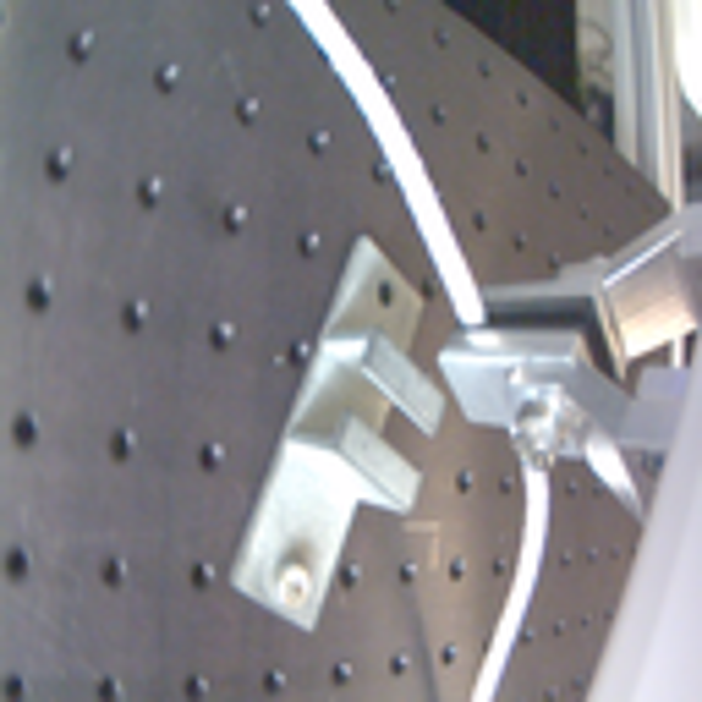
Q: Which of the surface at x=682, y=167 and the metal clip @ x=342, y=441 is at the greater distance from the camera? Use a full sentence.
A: From the camera's viewpoint, the farther of the surface at x=682, y=167 and the metal clip @ x=342, y=441 is the surface at x=682, y=167.
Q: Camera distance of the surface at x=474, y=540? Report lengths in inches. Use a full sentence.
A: The picture puts the surface at x=474, y=540 at a depth of 8.3 in.
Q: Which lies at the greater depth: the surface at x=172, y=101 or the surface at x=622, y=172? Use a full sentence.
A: Of the pair the surface at x=172, y=101 and the surface at x=622, y=172, the one farther out is the surface at x=622, y=172.
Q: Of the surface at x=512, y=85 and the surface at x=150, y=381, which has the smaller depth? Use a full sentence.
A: Out of the surface at x=512, y=85 and the surface at x=150, y=381, closest to the camera is the surface at x=150, y=381.
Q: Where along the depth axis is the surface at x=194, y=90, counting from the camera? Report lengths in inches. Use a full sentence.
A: Relative to the camera, the surface at x=194, y=90 sits at a depth of 5.9 in.
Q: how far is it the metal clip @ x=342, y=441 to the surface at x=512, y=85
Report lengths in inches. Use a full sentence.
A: Measured point to point, the metal clip @ x=342, y=441 and the surface at x=512, y=85 are 6.1 in apart.
